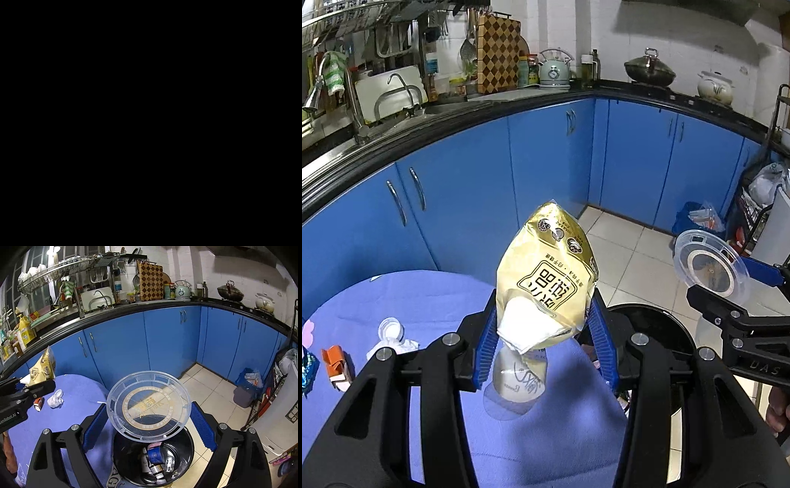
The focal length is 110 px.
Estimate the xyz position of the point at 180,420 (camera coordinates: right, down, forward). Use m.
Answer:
(0.033, 0.048, 0.105)

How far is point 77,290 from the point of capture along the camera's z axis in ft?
2.016

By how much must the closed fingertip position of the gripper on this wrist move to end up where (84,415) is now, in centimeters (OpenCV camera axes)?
(-17.6, 8.1, 13.1)

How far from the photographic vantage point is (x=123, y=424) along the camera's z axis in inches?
4.14

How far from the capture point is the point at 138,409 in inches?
4.60

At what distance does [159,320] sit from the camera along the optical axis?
2.379 ft

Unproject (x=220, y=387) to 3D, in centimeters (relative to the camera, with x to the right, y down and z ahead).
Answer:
(75.6, 16.0, 103.1)

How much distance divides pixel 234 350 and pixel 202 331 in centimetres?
40.0

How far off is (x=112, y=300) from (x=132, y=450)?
111.4 centimetres

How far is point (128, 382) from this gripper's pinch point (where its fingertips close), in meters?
0.036

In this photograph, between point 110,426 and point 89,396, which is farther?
point 89,396

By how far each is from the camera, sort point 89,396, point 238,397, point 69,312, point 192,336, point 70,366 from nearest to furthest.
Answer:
point 89,396, point 70,366, point 69,312, point 238,397, point 192,336

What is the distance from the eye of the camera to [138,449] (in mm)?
408

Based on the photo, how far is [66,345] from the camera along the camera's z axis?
0.444 metres

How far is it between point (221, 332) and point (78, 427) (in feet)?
3.957

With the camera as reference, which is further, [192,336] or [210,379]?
[210,379]

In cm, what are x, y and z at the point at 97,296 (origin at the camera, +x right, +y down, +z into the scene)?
(-44.0, -65.9, 75.6)

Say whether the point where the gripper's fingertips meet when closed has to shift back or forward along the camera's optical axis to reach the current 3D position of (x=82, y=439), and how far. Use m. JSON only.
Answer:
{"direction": "back", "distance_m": 0.070}

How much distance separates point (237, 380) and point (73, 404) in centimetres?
119.0

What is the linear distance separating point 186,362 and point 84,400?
1.087 metres

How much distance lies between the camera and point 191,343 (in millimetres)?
1103

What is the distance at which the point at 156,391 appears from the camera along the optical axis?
12.9 cm

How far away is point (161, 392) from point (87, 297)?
1.031m

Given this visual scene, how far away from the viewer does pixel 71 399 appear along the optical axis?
308 millimetres

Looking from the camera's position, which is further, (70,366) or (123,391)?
(70,366)

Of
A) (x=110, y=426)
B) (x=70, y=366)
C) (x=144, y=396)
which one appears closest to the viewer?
(x=144, y=396)

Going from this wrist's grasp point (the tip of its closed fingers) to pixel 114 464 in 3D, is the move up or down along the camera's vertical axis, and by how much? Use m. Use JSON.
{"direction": "down", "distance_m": 0.156}
